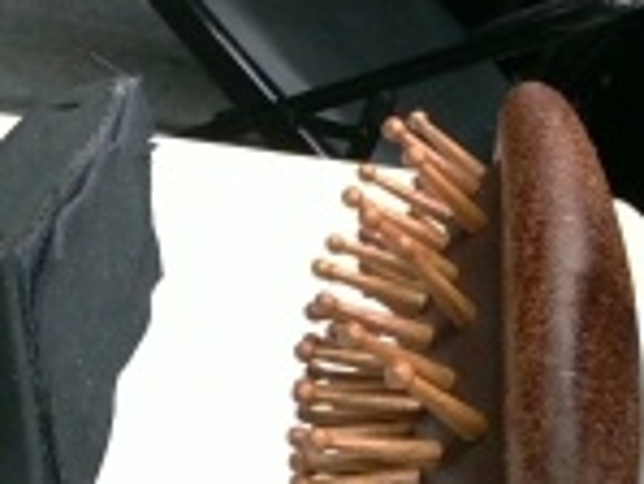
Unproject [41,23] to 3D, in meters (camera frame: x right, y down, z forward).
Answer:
(-0.441, -0.346, 1.475)

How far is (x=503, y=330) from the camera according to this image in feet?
0.315

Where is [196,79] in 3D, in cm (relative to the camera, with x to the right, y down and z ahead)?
(-21.0, -27.7, 158.7)

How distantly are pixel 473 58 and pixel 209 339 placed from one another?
18.06 inches

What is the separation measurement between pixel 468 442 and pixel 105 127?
4.7 cm

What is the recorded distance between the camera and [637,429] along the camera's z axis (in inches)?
3.80

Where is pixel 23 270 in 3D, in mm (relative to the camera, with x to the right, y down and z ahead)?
(-23, 2, 76)

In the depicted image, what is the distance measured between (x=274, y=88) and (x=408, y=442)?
31.84 inches

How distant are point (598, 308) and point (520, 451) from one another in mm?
18

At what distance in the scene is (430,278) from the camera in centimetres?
9.8

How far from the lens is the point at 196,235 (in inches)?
16.24

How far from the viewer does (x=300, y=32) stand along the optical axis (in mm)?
957

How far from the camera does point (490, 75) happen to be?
1076 millimetres

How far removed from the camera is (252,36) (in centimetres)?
91.5

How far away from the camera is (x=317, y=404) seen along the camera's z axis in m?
0.098

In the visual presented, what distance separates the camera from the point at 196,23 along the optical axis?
0.915 metres
